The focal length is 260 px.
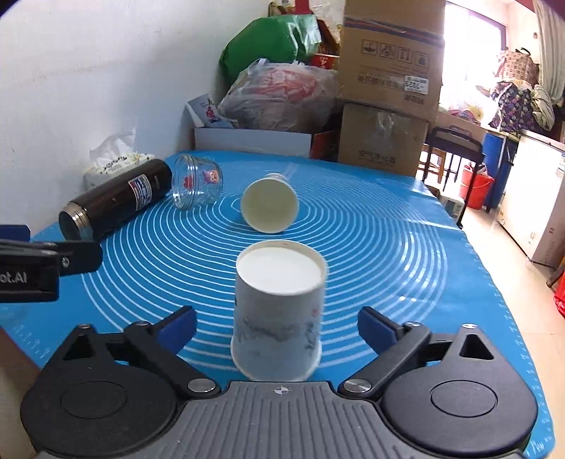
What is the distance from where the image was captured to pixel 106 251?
10.34 inches

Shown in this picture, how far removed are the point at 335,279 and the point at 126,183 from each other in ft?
0.95

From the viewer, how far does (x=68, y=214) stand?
225 millimetres

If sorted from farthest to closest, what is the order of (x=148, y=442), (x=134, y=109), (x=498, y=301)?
1. (x=134, y=109)
2. (x=498, y=301)
3. (x=148, y=442)

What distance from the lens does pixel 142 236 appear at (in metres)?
0.30

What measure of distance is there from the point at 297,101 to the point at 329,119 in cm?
13.4

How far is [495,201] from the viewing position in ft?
5.54

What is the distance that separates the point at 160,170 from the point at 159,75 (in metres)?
0.35

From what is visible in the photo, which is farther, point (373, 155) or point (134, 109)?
point (373, 155)

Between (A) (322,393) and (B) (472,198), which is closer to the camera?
(A) (322,393)

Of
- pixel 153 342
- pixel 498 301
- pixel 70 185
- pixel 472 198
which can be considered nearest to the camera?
pixel 153 342

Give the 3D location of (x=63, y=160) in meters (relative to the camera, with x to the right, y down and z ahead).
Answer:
(-0.381, -0.152, 0.322)

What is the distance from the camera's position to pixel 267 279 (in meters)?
0.13

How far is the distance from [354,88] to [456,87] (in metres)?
0.40

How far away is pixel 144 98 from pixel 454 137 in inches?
31.88

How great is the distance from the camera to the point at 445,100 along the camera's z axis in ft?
1.96

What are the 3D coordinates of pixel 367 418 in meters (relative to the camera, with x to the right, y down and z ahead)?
(0.018, 0.036, 0.045)

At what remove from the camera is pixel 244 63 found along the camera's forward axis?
0.70 m

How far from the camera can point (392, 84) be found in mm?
475

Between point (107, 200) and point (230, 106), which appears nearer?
point (107, 200)

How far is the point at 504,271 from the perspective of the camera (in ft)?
3.44

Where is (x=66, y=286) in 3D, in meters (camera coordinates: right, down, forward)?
(-0.228, 0.040, 0.207)

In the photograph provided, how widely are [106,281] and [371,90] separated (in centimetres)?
61.2
